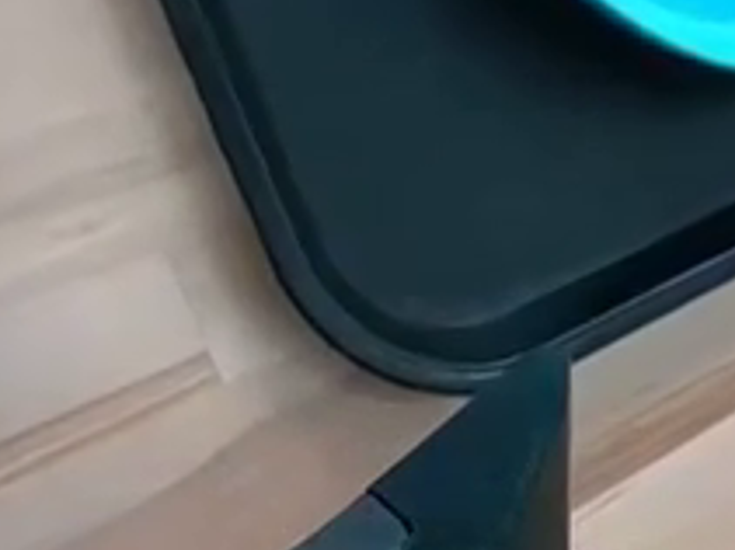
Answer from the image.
Question: I'd like the distance from the camera to the point at [262, 221].
Answer: 0.339 m or so.

Question: How much distance separates the camera from the tray at [482, 193]?
Answer: The depth is 0.380 m.

Question: Tell me how far into the scene the point at [357, 57] sits, measured from the camera.
Answer: Depth: 0.371 m.

Question: Roughly how far is the point at [357, 57] from the tray at [482, 193] in the actual scene?
Answer: It comes to 0.061 m.

Question: Estimate the distance from the camera to the point at [43, 520].
Answer: That's 0.336 m.

Question: Where along the depth axis is the point at [635, 405], counting from the camera?
Answer: 0.394 m.

